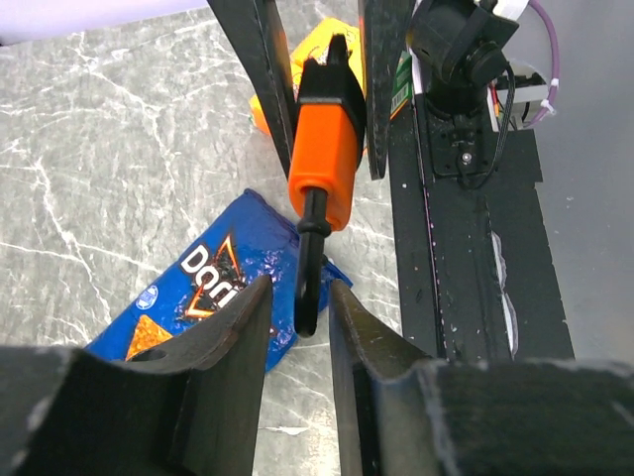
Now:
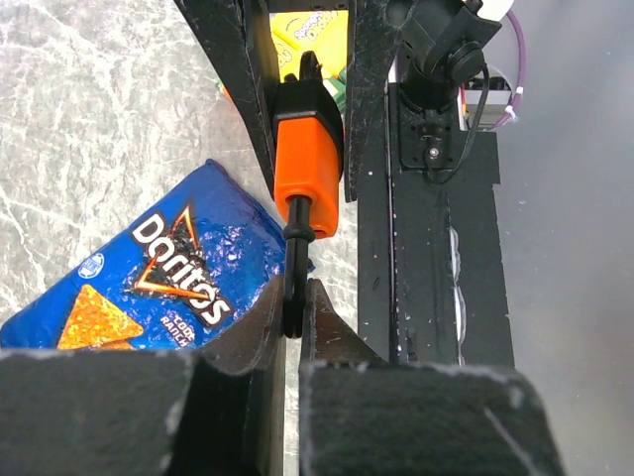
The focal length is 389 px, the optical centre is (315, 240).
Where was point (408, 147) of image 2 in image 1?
[440, 155]
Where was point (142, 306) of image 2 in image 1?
hidden
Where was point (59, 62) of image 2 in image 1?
[115, 118]
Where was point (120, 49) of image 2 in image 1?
[164, 98]
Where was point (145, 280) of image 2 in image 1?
[194, 307]
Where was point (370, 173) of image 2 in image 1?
[405, 185]
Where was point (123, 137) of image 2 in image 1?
[170, 177]
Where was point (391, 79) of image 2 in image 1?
[417, 90]
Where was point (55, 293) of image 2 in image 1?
[118, 324]
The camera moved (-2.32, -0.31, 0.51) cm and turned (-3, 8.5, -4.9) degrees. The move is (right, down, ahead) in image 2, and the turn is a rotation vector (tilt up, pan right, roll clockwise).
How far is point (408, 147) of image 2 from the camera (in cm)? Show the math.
Same point in image 1: (440, 155)
Lens distortion: small
Without the rotation = (440, 155) rotated by (3, -8.5, 4.9) degrees = (387, 145)
Disparity in x = 387 - 408 = -21 px
Pixels from centre = 387 - 315 = 72 px
Depth = (focal length * move right - pixels from centre * move ahead) / disparity = (389 * (-2.32) - 72 * 0.51) / (-21) = (-902.48 - 36.72) / (-21) = -939.2 / (-21) = 44.7 cm
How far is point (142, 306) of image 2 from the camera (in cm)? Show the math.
Same point in image 1: hidden, so can't triangulate
Estimated depth: about 37.9 cm
